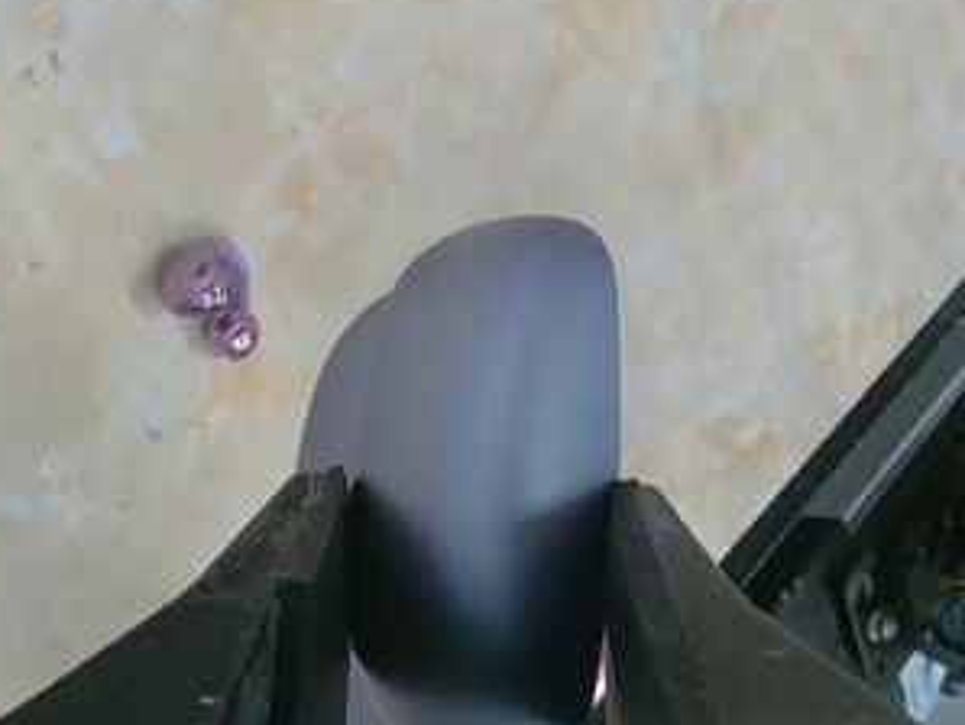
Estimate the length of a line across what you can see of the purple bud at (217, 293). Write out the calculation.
Real span ≈ 2.9 cm
Edges: (173, 249), (257, 333)
Span in pixels = √((257 - 173)² + (333 - 249)²) = 119 px
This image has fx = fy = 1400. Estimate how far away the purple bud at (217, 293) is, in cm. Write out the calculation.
Depth = focal length · real span / span in pixels = 1400 · 2.9 / 119 = 34.1 cm
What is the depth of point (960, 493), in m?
0.61
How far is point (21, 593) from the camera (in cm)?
31.1
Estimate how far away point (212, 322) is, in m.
0.34
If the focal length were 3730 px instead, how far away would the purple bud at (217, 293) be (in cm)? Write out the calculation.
Depth = focal length · real span / span in pixels = 3730 · 2.9 / 119 = 90.9 cm
